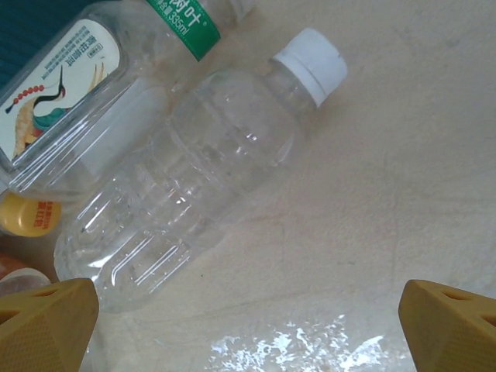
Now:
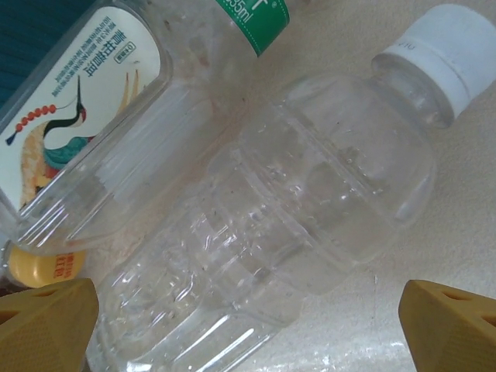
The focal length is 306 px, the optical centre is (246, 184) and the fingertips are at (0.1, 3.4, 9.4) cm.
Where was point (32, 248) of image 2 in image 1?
[19, 190]
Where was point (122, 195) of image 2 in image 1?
[89, 156]
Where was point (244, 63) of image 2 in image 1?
[184, 63]
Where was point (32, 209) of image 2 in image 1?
[21, 160]
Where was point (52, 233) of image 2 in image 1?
[35, 179]
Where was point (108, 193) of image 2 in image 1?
[79, 152]
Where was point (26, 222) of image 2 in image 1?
[16, 169]
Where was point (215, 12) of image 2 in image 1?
[161, 27]
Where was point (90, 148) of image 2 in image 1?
[67, 116]
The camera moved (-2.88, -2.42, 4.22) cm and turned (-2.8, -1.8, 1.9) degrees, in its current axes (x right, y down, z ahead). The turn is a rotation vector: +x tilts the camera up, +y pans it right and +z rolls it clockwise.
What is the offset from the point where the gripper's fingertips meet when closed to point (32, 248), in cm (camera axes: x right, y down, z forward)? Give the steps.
In image 1: (19, 190)
Lens distortion: small
Without the rotation = (19, 190) rotated by (2.8, 1.8, -1.9) degrees = (34, 182)
Shift in y = 182 - 248 = -66 px
Pixels from centre = 182 - 184 = -2 px
Depth = (focal length * move down - pixels from centre * move ahead) / shift = (306 * (-2.42) - (-2) * 4.22) / (-66) = (-740.52 - (-8.44)) / (-66) = -732.08 / (-66) = 11.1 cm
Right of the camera ~ -7.9 cm
Down from the camera ~ 2.4 cm
From the fingertips = (right, down, depth) - fingertips = (-7.9, 2.4, 11.1) - (0.1, 3.4, 9.4) = (-8.0, -1.0, 1.7) cm
Is that point where the fingertips would close? no
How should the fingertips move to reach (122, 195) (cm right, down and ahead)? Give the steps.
In image 1: (89, 156)
Lens distortion: small
Without the rotation = (89, 156) rotated by (2.8, 1.8, -1.9) degrees = (99, 146)
Shift in y = 146 - 195 = -49 px
Pixels from centre = 146 - 184 = -38 px
Depth = (focal length * move down - pixels from centre * move ahead) / shift = (306 * (-2.42) - (-38) * 4.22) / (-49) = (-740.52 - (-160.36)) / (-49) = -580.16 / (-49) = 11.8 cm
Right of the camera = (x - centre x) * depth / focal length = (122 - 246) * 11.8 / 306 = -4.8 cm
Down from the camera = (y - centre y) * depth / focal length = (195 - 184) * 11.8 / 306 = 0.4 cm
From the fingertips = (right, down, depth) - fingertips = (-4.8, 0.4, 11.8) - (0.1, 3.4, 9.4) = (-4.9, -3.0, 2.4) cm
Is that point where the fingertips would close? no
